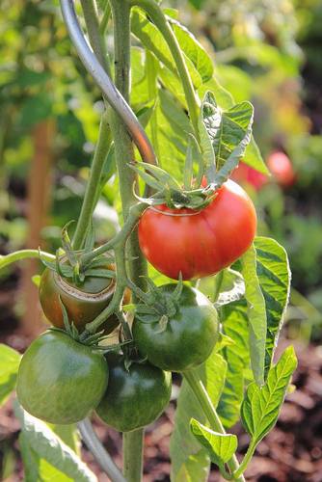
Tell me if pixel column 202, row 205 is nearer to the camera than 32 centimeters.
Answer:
no
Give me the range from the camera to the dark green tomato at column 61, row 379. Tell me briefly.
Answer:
Approximately 70.9 centimeters.
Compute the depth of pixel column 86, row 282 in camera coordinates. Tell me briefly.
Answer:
The depth is 73.2 centimeters.
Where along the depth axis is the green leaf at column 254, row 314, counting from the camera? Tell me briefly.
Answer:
Estimated at 75.0 centimeters.
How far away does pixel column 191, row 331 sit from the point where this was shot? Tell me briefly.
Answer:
Roughly 71.7 centimeters.
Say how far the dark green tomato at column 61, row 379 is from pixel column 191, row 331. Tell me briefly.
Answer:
8.3 centimeters or so.
